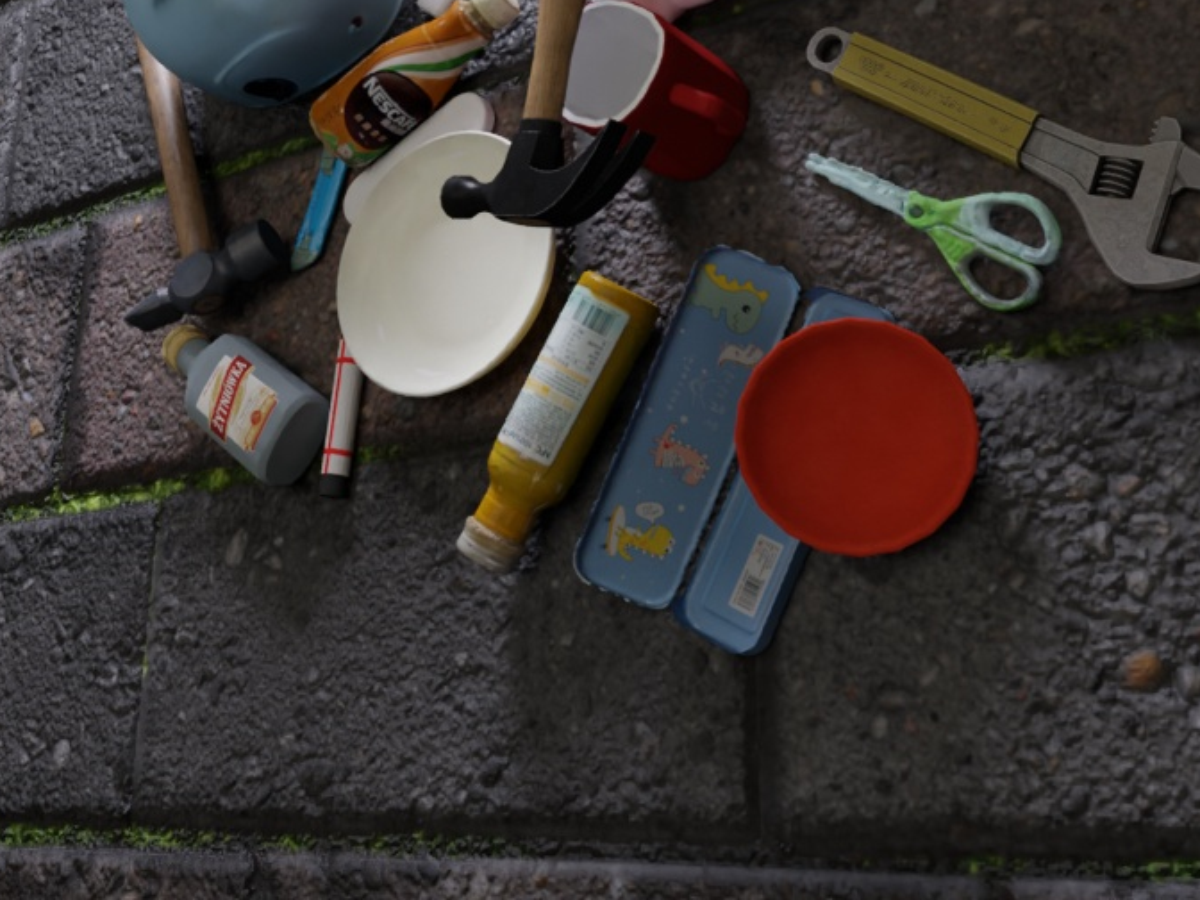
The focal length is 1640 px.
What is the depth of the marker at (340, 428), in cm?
113.0
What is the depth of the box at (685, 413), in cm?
91.7
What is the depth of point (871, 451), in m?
0.839
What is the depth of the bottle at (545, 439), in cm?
98.9
